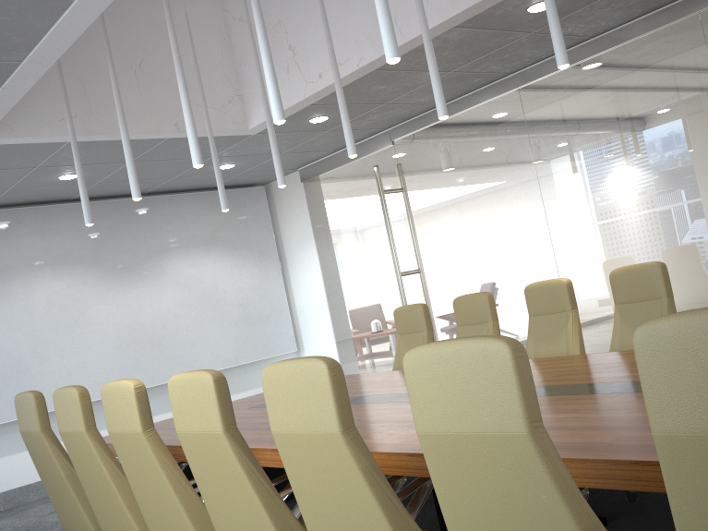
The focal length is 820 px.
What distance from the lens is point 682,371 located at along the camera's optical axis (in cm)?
173

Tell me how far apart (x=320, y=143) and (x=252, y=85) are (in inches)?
73.5

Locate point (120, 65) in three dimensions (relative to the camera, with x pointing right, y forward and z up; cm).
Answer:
(-219, 771, 188)

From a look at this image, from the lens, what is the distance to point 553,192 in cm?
827

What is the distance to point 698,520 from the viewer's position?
1.81 meters

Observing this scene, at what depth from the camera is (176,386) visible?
361cm

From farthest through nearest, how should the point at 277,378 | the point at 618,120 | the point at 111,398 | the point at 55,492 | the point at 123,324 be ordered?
the point at 123,324 > the point at 618,120 > the point at 55,492 > the point at 111,398 > the point at 277,378

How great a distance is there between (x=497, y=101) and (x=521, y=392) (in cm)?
697

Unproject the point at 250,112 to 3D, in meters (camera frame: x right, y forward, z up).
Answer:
(-1.06, 8.41, 1.57)

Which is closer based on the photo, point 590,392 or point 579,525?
point 579,525

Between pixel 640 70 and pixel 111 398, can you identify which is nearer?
pixel 111 398

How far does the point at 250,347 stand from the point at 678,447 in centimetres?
1002

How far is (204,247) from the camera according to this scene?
37.2 ft

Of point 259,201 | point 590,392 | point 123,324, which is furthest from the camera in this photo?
point 259,201

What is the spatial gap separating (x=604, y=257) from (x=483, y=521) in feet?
19.6

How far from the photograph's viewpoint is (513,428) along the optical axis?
2120 mm

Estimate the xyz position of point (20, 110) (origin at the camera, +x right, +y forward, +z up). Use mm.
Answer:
(-2869, 7074, 1336)

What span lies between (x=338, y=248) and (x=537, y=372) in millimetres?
6294

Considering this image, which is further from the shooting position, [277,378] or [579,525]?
[277,378]

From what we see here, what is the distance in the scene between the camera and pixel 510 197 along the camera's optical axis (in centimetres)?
869

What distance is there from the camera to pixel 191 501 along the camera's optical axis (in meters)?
4.01

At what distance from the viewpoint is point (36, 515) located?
868cm

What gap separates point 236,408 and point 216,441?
3.20m
